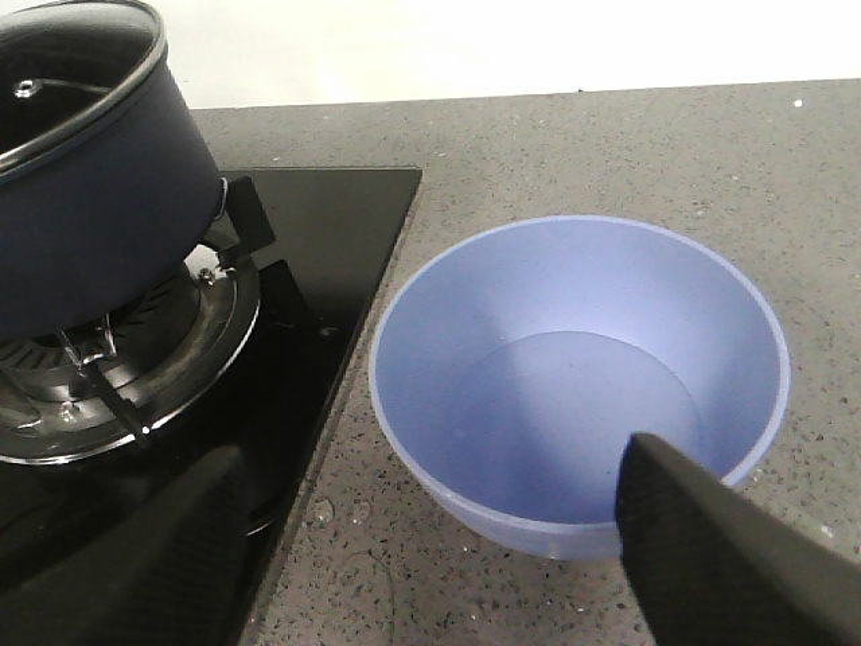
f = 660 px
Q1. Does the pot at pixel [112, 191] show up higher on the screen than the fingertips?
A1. Yes.

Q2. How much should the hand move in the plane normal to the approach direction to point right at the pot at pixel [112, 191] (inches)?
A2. 5.1in left, 0.8in up.

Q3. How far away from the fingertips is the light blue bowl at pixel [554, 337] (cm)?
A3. 21.1cm.

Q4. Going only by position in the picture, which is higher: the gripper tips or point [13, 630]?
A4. The gripper tips.

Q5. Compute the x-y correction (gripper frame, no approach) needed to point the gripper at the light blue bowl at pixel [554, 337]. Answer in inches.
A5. 2.4in right, 2.1in down.

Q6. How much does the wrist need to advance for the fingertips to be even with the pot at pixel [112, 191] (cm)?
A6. 17.4cm.

